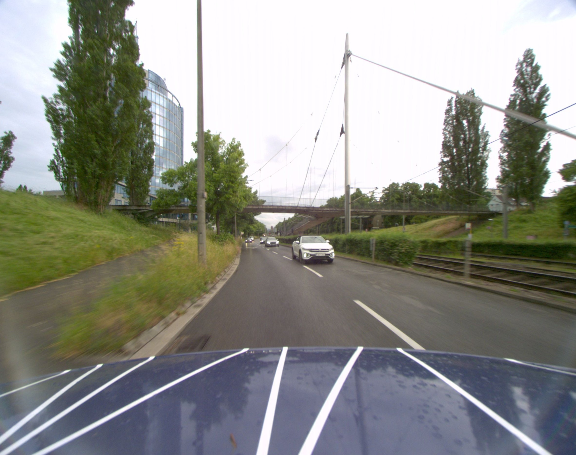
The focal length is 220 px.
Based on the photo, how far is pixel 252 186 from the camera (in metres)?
33.9

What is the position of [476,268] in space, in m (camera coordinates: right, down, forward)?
(8.58, 1.89, 10.17)

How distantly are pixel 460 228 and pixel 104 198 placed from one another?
183 ft

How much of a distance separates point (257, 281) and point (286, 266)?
4.12 meters

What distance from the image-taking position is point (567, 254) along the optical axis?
1291 cm

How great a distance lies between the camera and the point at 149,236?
1622 cm

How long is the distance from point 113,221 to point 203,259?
13856 millimetres

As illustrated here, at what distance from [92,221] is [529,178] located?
56277 millimetres

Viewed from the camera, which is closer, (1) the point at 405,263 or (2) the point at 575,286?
(2) the point at 575,286

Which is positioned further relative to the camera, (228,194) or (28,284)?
(228,194)

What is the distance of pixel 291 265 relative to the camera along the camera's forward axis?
41.1 ft

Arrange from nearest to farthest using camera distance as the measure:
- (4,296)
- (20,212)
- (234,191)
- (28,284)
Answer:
(4,296) < (28,284) < (20,212) < (234,191)

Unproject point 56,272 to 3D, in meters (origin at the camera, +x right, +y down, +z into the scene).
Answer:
(-6.67, 1.31, 6.28)

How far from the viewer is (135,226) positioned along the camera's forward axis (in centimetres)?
1829

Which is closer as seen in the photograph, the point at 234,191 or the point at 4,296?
the point at 4,296

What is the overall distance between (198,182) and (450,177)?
59817 millimetres

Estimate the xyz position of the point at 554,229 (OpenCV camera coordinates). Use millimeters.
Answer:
(36007, 301, 30384)

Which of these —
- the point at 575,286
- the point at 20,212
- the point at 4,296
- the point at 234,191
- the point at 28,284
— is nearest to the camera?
the point at 4,296

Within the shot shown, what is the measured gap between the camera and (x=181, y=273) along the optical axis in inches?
224

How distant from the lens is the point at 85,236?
10808 mm

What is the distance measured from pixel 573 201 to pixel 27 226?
150ft

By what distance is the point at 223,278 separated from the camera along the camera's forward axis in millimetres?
7735

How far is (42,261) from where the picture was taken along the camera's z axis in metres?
6.17
